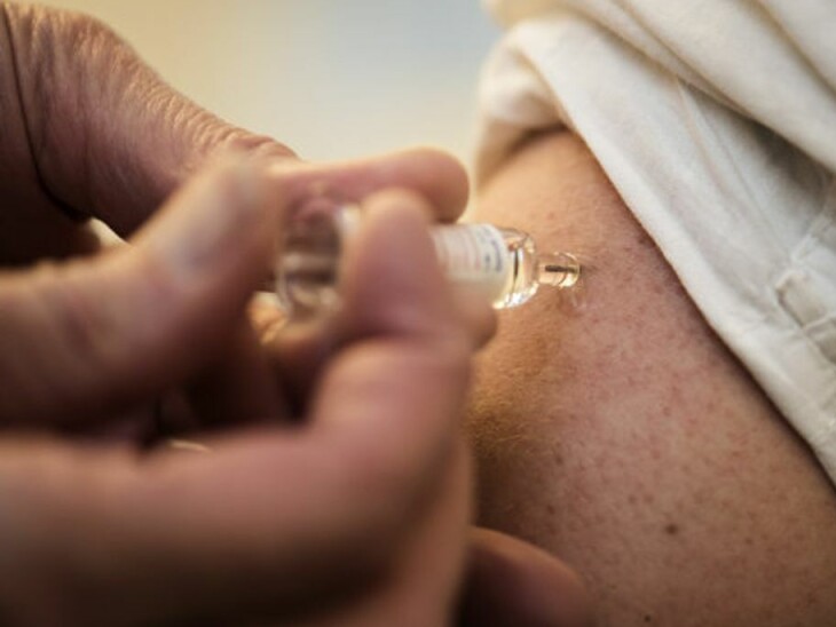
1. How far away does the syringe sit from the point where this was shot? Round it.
27cm
